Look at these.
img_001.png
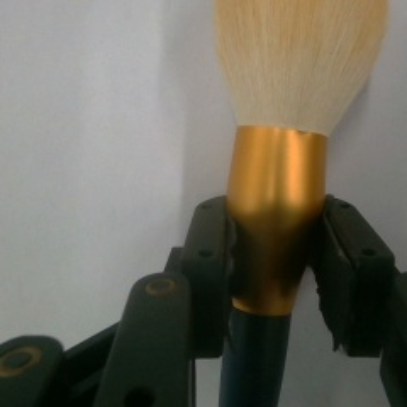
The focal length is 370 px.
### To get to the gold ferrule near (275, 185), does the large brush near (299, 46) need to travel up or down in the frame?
down

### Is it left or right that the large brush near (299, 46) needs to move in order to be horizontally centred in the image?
left

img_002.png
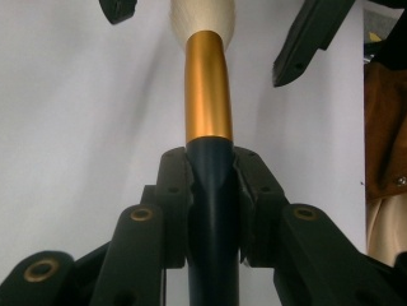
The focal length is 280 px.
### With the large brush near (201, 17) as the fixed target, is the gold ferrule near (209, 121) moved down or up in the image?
up

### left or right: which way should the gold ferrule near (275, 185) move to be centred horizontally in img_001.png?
left

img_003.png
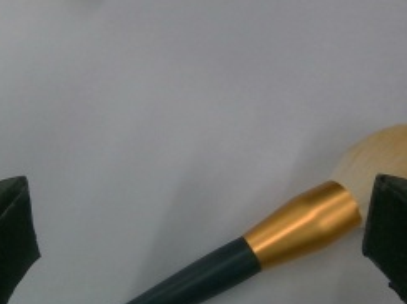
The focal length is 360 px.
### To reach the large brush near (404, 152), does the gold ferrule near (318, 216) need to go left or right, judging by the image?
right

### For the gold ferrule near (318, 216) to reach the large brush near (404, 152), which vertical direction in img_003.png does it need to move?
up

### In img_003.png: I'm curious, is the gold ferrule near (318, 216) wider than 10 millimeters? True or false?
true

